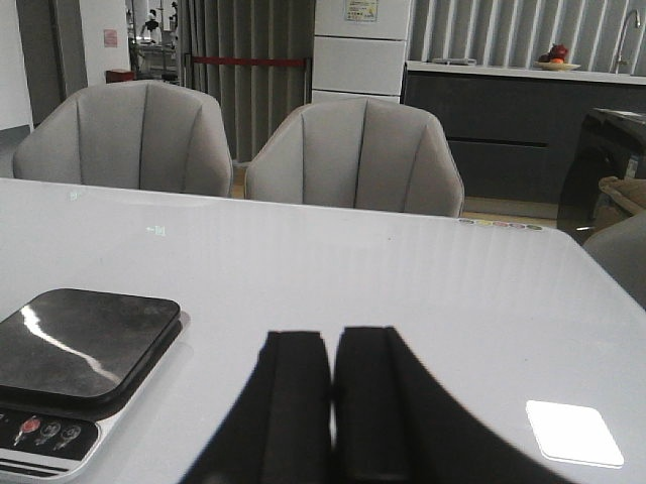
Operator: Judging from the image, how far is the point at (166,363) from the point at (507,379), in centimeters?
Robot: 30.4 centimeters.
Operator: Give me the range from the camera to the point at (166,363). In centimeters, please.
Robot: 43.8 centimeters.
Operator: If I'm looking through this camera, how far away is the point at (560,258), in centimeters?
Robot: 72.0 centimeters.
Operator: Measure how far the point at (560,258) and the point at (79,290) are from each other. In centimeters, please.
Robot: 62.5 centimeters.
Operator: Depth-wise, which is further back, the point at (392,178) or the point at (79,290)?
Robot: The point at (392,178).
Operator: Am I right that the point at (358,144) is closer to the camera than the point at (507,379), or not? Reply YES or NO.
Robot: NO.
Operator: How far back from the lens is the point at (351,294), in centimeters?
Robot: 58.2 centimeters.
